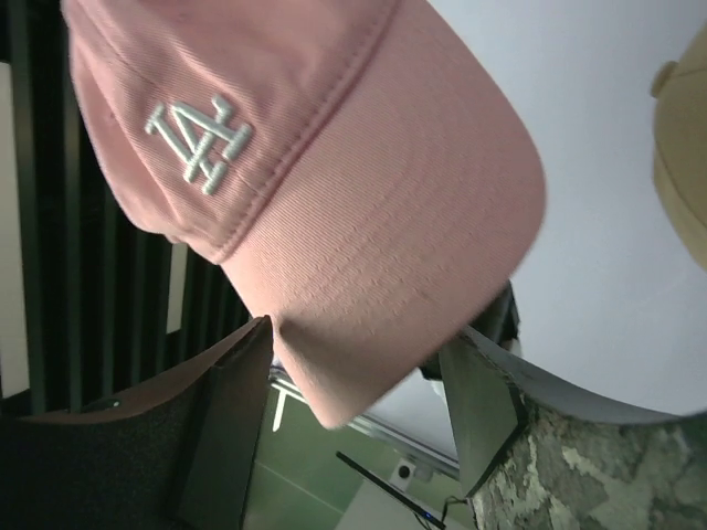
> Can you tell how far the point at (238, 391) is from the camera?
10.7 centimeters.
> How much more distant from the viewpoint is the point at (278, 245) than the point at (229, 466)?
2.9 centimeters.
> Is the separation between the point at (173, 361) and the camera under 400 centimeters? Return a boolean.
True
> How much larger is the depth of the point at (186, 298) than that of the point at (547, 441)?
207.4 centimeters.
